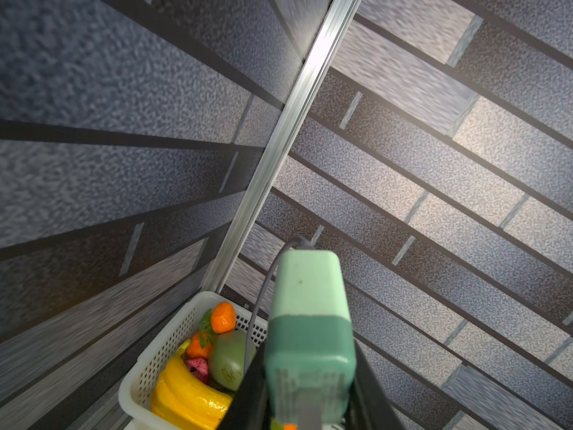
1. Guess how far the pale green charger block seen at (x=309, y=315) is from the lens.
(A) 45 mm
(B) 203 mm
(C) 123 mm
(D) 75 mm
D
2. Could you tell me how far apart the spot at pixel (x=453, y=211) and the pale green charger block seen at (x=309, y=315) really are?
(A) 139 mm
(B) 496 mm
(C) 263 mm
B
3. is the spot at pixel (x=198, y=240) closer than 750 mm to the camera
(A) Yes
(B) No
A
4. Of the spot at pixel (x=126, y=384) and the spot at pixel (x=89, y=288), which is a longer way from the camera?
(A) the spot at pixel (x=89, y=288)
(B) the spot at pixel (x=126, y=384)
B
